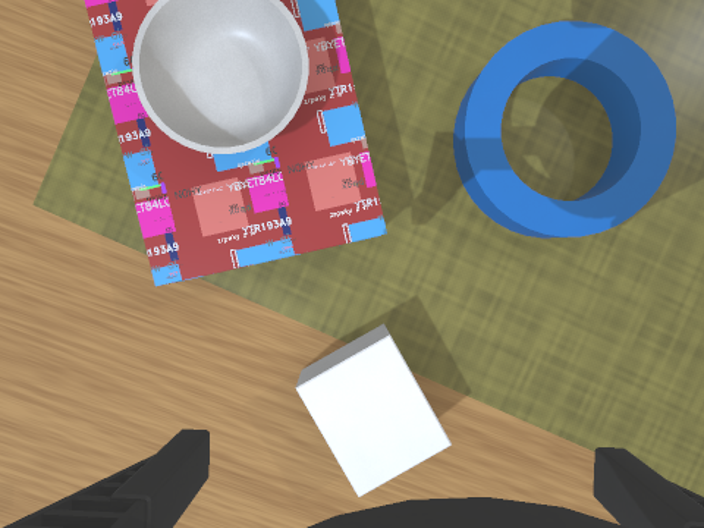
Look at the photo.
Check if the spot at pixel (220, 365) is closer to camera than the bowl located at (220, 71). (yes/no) no
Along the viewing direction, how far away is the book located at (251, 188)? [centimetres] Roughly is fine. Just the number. 21
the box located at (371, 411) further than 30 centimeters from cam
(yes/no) no
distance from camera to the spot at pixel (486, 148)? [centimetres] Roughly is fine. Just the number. 23
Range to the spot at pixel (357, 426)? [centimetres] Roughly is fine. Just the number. 22
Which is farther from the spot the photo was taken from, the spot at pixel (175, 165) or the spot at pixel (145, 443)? spot at pixel (145, 443)
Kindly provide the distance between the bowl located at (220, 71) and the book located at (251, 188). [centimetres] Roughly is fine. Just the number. 6
